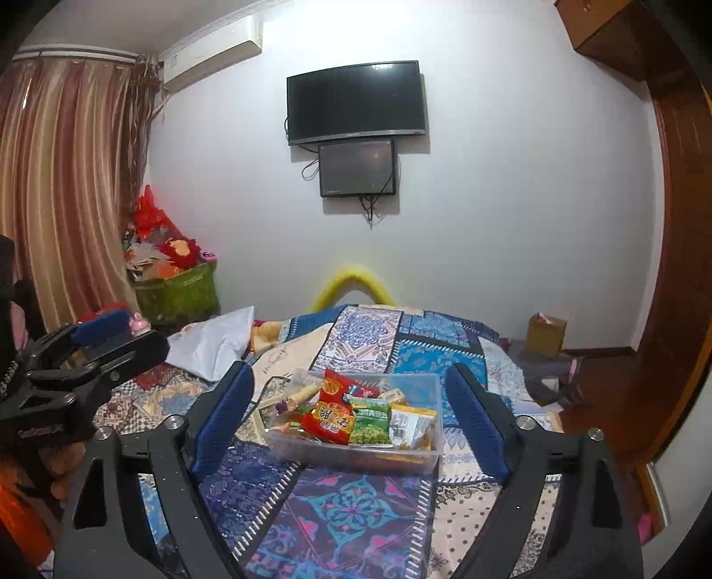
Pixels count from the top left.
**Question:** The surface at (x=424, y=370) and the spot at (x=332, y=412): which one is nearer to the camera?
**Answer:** Comparing the surface at (x=424, y=370) with the spot at (x=332, y=412), the nearer to the camera is the spot at (x=332, y=412).

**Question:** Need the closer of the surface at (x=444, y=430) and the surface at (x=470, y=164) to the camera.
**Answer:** Checking the surface at (x=444, y=430) against the surface at (x=470, y=164), the one with less depth is the surface at (x=444, y=430).

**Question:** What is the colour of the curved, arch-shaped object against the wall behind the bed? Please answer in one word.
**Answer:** Yellow

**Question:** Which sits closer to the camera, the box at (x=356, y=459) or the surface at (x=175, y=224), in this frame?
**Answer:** In this photo, of the box at (x=356, y=459) and the surface at (x=175, y=224), the one closer to the camera is the box at (x=356, y=459).

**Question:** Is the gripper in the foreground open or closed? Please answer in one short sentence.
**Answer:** The gripper is open.

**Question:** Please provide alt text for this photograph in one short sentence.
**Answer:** A clear plastic container of packaged snacks rests on a patterned bedspread in a bedroom, with gripper jaws in the foreground.

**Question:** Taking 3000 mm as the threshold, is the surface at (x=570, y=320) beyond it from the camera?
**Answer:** nope

